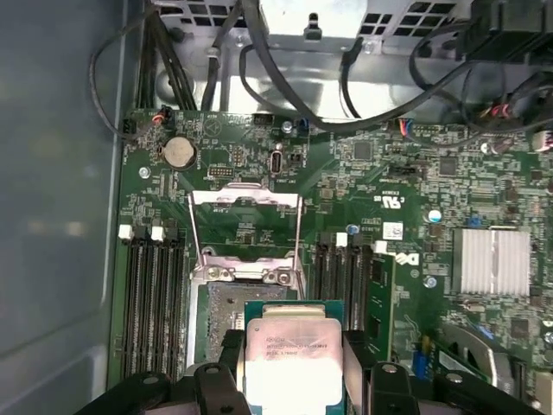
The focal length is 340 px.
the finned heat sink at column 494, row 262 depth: 22 cm.
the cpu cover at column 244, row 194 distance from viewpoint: 23 cm.
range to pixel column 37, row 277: 16 cm.
